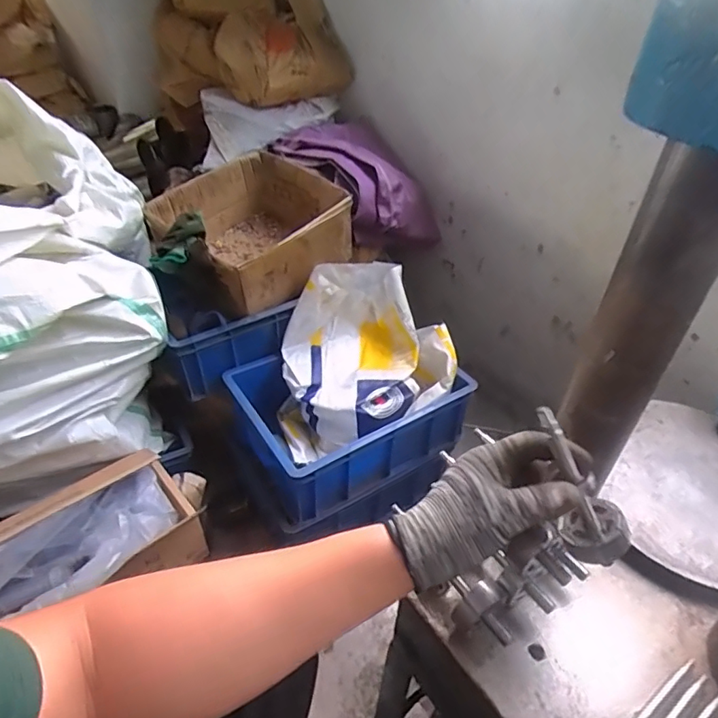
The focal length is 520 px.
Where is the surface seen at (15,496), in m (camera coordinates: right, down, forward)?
(-0.575, 0.229, 0.877)

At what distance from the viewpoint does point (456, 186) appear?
1250mm

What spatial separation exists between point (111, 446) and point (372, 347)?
0.501 meters

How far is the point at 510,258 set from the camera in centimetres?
121.6

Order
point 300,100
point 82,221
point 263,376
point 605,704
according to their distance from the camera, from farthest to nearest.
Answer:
1. point 300,100
2. point 263,376
3. point 82,221
4. point 605,704

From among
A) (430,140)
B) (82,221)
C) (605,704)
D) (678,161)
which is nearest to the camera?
(678,161)

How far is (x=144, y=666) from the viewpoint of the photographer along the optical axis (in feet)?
1.177

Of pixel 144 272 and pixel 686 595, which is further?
pixel 144 272

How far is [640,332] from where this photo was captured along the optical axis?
0.394 meters

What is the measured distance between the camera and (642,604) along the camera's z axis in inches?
20.08

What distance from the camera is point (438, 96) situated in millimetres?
1178

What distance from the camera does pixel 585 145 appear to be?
0.994 m

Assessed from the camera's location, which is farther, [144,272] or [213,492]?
[213,492]

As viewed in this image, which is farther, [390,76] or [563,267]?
[390,76]

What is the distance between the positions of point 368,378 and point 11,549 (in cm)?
61.5

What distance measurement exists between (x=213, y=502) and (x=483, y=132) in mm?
963

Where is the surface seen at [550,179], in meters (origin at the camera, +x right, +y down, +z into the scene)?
(0.394, -0.369, 1.079)

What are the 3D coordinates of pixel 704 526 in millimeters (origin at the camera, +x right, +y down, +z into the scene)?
(365, 177, 553)

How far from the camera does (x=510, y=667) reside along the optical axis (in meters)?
0.459

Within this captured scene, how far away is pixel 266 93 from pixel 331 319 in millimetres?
625

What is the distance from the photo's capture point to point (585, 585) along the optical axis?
51.8cm

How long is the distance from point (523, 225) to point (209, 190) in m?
0.678

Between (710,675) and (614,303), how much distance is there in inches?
13.47
